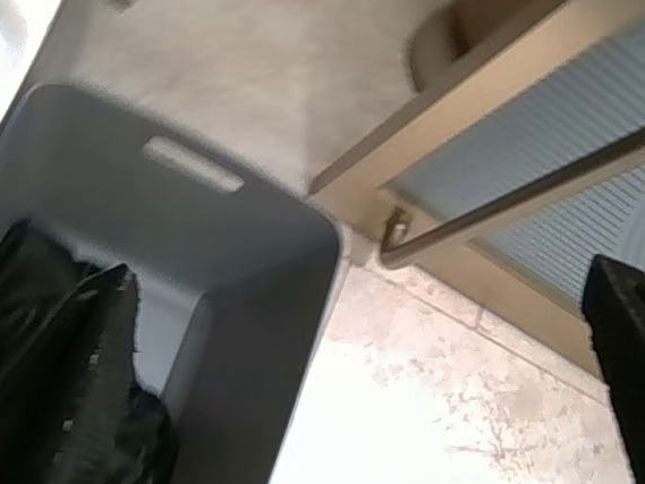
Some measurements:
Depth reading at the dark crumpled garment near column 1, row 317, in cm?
58.4 cm from the camera.
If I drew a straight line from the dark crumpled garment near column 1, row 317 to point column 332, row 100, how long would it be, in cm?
They're about 56.7 cm apart.
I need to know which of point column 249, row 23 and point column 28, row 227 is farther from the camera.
point column 249, row 23
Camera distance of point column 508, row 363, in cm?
It's 101.4 cm away.
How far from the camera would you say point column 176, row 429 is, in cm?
About 70.2 cm.
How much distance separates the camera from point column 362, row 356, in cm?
The camera is 92.4 cm from point column 362, row 356.
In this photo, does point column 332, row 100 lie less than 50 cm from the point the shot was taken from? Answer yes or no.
no
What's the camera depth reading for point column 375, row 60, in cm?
106.4 cm.
